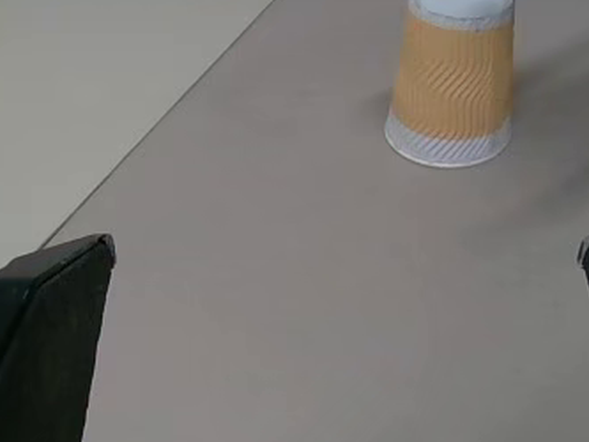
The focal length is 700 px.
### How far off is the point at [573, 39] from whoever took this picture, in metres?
0.460 metres

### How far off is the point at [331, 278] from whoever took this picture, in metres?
0.325 metres

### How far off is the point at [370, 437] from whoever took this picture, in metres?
0.263 metres

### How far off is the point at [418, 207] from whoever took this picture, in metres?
0.355 metres

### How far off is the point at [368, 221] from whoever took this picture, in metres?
0.351 metres

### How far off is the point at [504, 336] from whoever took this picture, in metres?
0.293 metres

